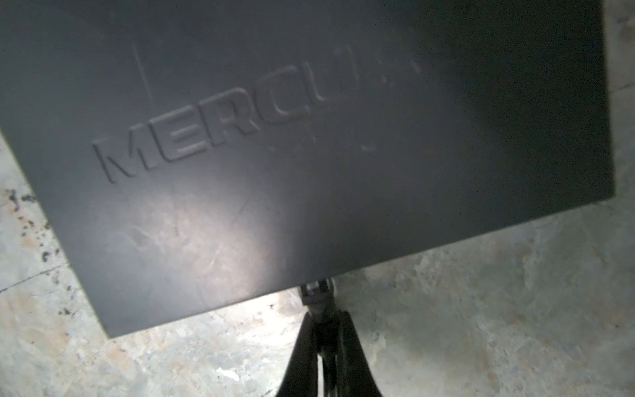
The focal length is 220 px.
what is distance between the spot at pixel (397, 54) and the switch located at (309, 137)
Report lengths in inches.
1.2
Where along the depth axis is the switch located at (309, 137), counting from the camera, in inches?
2.5
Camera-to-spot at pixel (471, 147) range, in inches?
2.5
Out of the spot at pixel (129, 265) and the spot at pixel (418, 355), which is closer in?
spot at pixel (129, 265)
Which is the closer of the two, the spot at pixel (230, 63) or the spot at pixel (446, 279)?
spot at pixel (230, 63)
